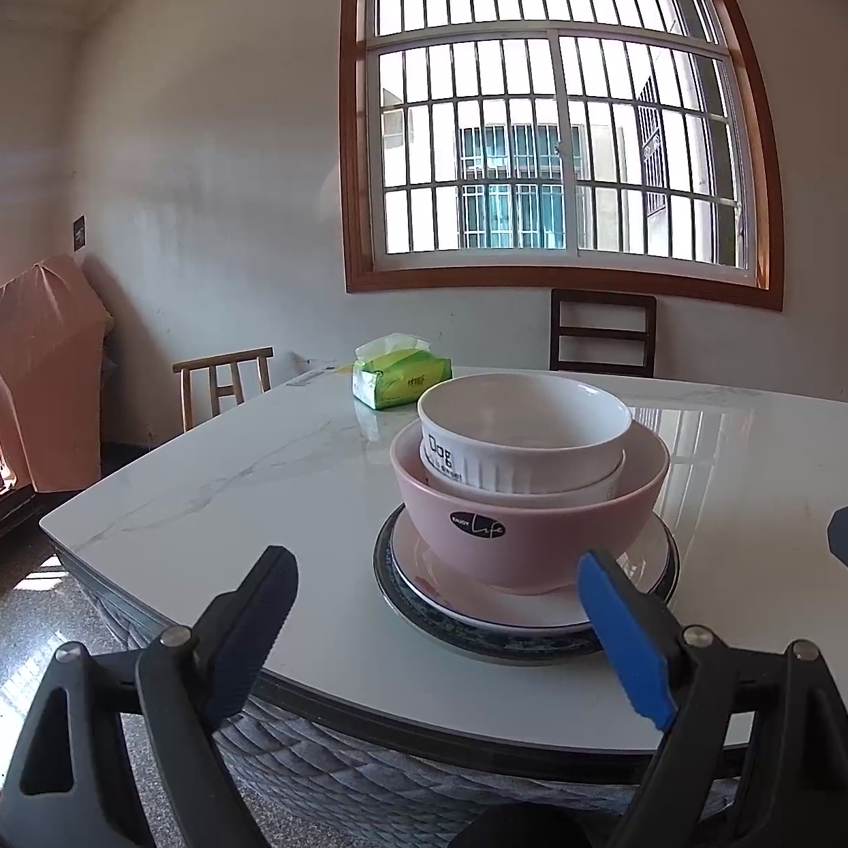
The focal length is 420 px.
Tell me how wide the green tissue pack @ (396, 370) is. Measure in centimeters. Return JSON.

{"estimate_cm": 14.4}

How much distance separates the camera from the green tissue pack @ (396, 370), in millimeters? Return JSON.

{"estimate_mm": 612}

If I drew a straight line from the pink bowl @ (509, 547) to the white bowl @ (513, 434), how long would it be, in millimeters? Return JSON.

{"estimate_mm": 96}

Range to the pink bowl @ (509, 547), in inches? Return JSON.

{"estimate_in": 6.4}

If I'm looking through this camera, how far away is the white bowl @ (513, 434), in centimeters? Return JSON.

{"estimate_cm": 24.6}

